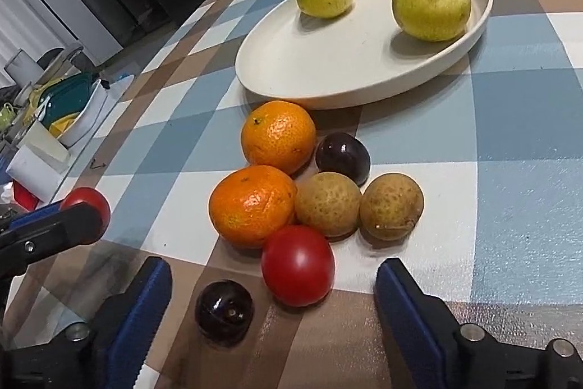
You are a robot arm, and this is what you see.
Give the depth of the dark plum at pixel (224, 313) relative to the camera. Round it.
That's 13 centimetres.
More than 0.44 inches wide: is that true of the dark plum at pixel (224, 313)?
Yes.
